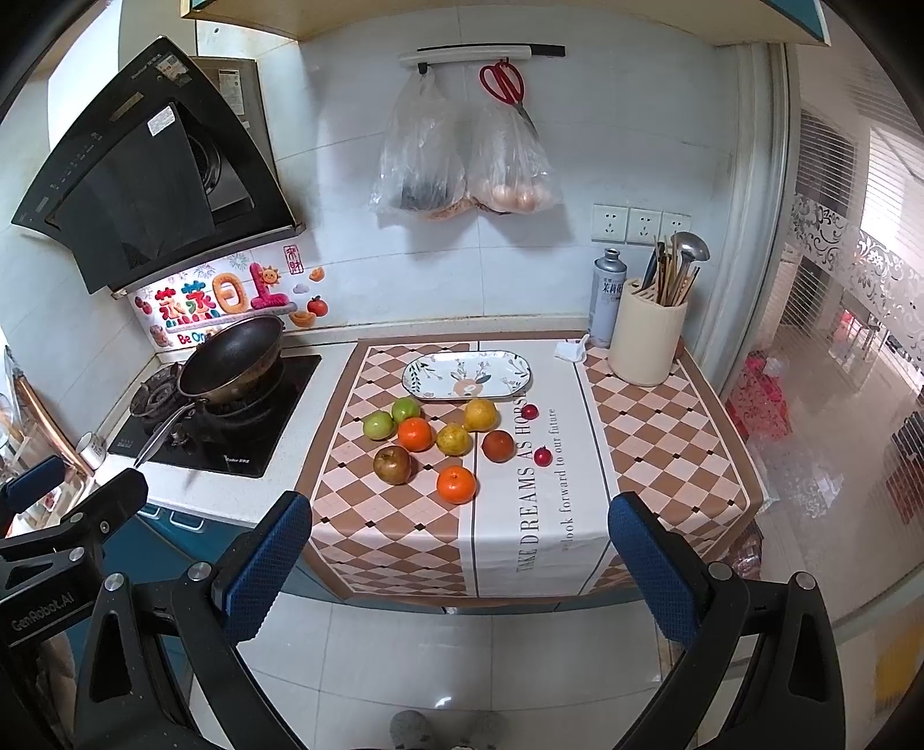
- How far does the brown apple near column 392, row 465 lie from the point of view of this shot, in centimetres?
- It's 56.9 centimetres away.
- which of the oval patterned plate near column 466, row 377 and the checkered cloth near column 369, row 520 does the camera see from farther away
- The oval patterned plate is further.
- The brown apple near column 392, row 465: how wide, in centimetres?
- Something like 7.2 centimetres.
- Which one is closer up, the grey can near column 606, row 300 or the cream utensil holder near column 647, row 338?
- the cream utensil holder
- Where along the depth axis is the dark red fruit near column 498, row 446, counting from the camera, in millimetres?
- 594 millimetres from the camera.
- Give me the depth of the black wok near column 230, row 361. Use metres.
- Estimated at 0.801 metres.
